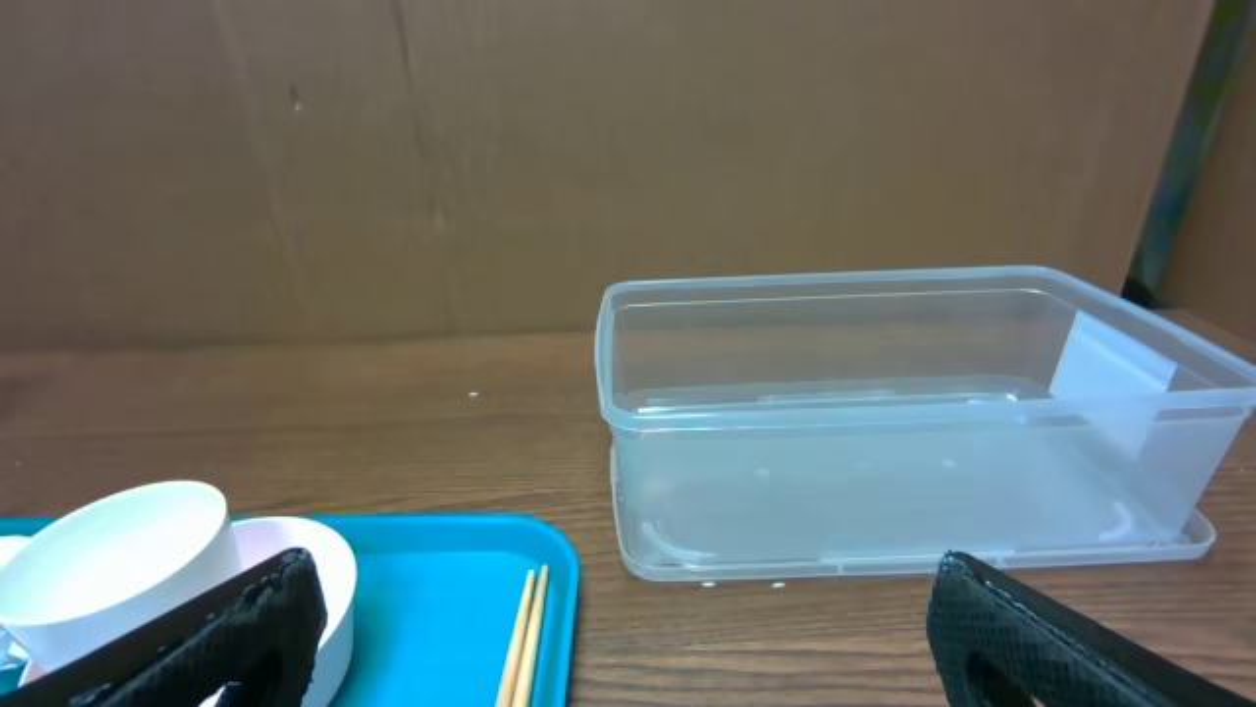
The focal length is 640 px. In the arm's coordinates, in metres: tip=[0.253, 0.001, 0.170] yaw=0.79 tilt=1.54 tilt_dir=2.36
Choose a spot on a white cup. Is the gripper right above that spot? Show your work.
White cup: pixel (118, 560)
Spot straight below the gripper: below the picture
Offset right in the picture ≈ -0.197 m
Offset up in the picture ≈ 0.108 m
Picture right, in the arm's axes = (cos(yaw), sin(yaw)) = (cos(0.79), sin(0.79)) = (0.704, 0.710)
Picture up, in the arm's axes = (-sin(yaw), cos(yaw)) = (-0.710, 0.704)
Move = offset right × picture right + offset up × picture up = -0.197 × (0.704, 0.710) + 0.108 × (-0.710, 0.704) = (-0.215, -0.064) m
New position = tip + move = (0.253, 0.001) + (-0.215, -0.064) = (0.038, -0.063) m
Distance to move = √((-0.215)² + (-0.064)²) = 0.224 m
Lined up (within 0.02 m)? 0.224 ≥ 0.02, so no
